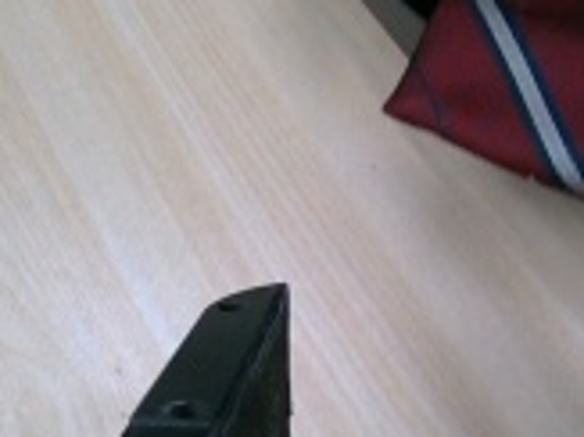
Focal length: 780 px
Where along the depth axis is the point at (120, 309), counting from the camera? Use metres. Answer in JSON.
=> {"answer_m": 0.200}
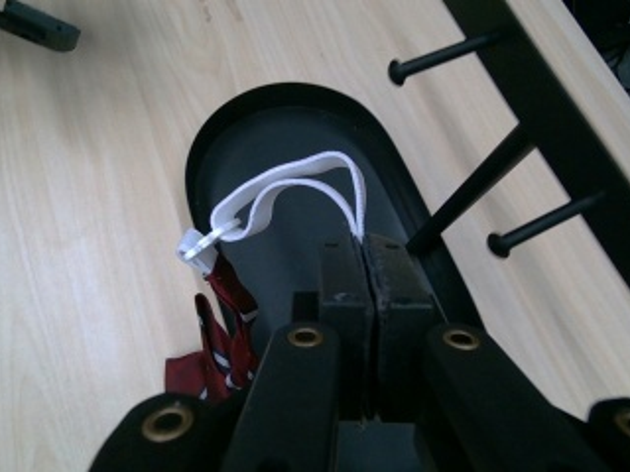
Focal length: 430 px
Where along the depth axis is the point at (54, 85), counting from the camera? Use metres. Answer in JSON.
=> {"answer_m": 0.341}
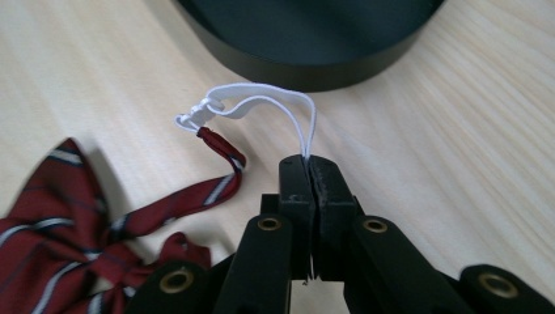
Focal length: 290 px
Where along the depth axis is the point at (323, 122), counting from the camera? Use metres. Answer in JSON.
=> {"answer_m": 0.155}
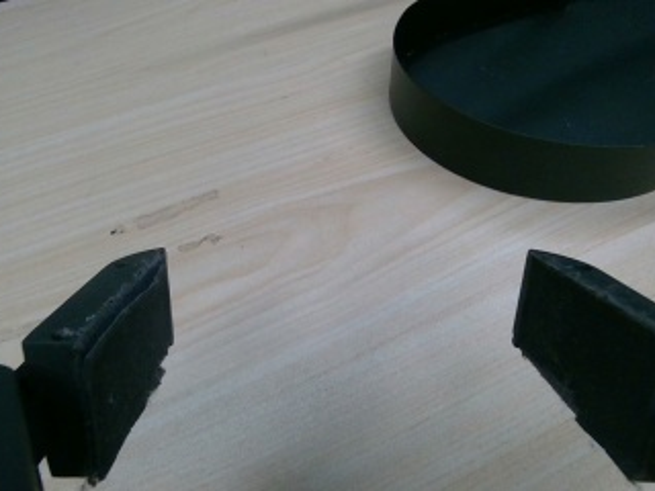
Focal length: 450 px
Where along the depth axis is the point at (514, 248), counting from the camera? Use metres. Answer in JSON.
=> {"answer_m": 0.180}
